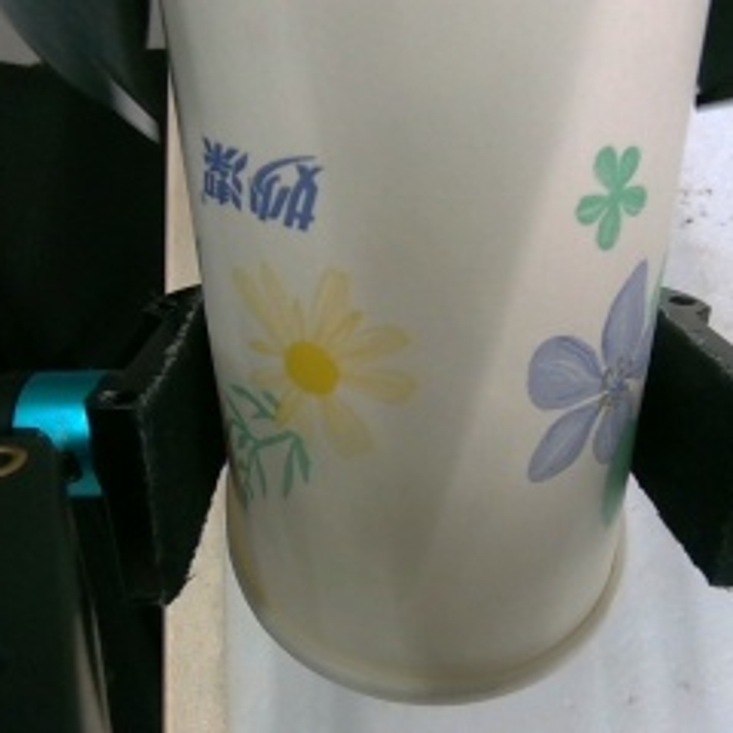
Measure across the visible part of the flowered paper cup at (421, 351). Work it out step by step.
Physical size ≈ 5.4 cm
Edges: (215, 351), (649, 351)
Size in pixels = 649 - 215 = 434 px
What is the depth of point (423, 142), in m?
0.061
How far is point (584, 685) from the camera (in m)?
0.161
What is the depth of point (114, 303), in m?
0.309
